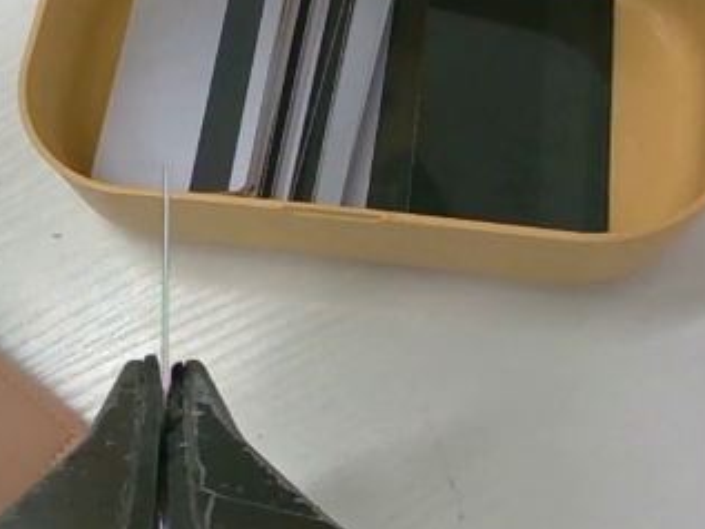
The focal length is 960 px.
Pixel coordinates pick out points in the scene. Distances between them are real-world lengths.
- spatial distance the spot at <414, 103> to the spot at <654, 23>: 7.4 centimeters
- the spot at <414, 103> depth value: 28.3 centimeters
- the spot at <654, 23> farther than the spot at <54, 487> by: 20.9 centimeters
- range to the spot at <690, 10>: 28.8 centimeters
